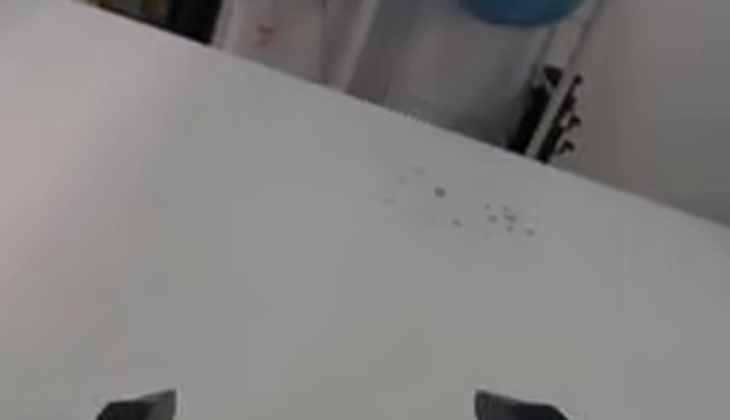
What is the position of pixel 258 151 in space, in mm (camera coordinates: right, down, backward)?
(-74, -40, -539)

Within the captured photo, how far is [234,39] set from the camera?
160.1cm

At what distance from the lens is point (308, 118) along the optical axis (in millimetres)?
628

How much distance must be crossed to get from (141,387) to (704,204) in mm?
2076

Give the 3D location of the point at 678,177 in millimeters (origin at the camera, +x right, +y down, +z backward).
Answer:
(797, -81, -2108)

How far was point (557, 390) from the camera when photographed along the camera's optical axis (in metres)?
0.416

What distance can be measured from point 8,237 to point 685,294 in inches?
18.23

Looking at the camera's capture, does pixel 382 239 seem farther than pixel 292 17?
No

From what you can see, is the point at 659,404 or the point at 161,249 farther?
the point at 659,404

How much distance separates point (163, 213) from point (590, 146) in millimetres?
1792

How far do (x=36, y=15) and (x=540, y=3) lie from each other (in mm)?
1095

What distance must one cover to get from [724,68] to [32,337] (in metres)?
1.985

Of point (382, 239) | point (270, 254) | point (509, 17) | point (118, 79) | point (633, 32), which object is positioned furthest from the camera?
point (633, 32)

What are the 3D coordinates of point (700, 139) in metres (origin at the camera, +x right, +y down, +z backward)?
(0.830, -0.175, -2.062)

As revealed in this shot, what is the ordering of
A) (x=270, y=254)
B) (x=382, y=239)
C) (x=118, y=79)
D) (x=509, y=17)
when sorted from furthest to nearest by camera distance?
(x=509, y=17) > (x=118, y=79) > (x=382, y=239) > (x=270, y=254)

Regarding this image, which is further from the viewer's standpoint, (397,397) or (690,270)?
(690,270)

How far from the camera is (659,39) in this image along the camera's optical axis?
1.954 metres

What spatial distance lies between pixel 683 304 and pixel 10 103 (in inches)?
18.57

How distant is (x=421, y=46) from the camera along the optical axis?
1.969 meters

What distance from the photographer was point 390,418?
0.346 metres

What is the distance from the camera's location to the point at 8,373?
28.3 centimetres

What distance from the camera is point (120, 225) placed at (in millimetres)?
399

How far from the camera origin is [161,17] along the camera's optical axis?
1803 millimetres
